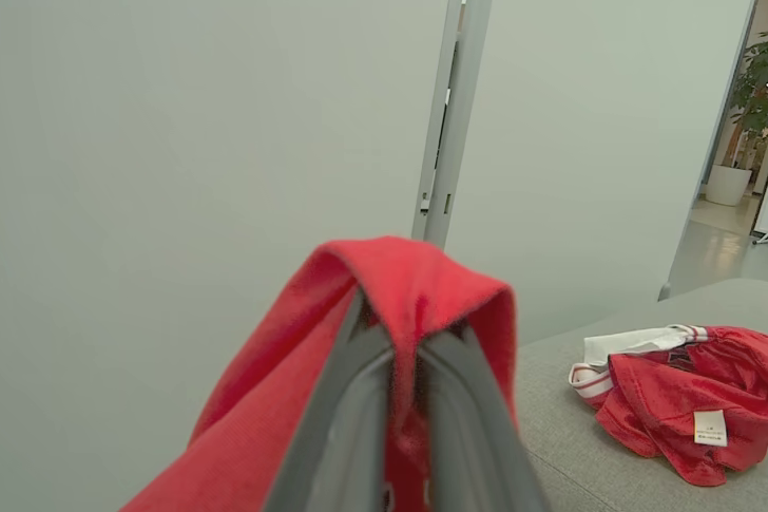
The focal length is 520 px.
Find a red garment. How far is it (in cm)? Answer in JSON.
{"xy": [733, 372], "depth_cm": 47.8}
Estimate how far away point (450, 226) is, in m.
0.874
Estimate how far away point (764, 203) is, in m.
3.664
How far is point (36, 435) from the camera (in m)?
0.553
